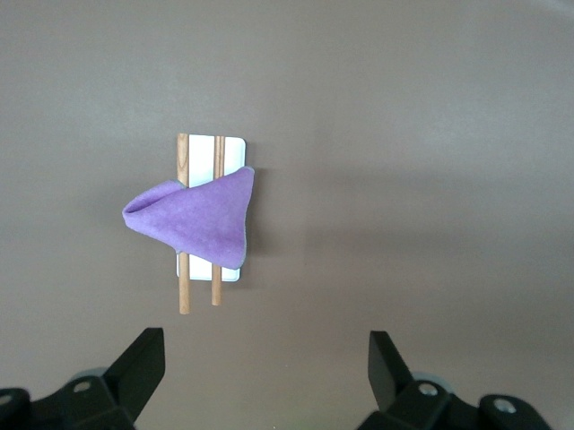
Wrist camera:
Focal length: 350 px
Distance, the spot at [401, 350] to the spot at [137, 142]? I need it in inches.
roughly 23.0 inches
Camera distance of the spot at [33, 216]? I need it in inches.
roughly 22.1 inches
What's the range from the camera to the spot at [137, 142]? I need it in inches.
roughly 21.5 inches
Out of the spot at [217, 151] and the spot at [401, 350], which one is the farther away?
the spot at [401, 350]
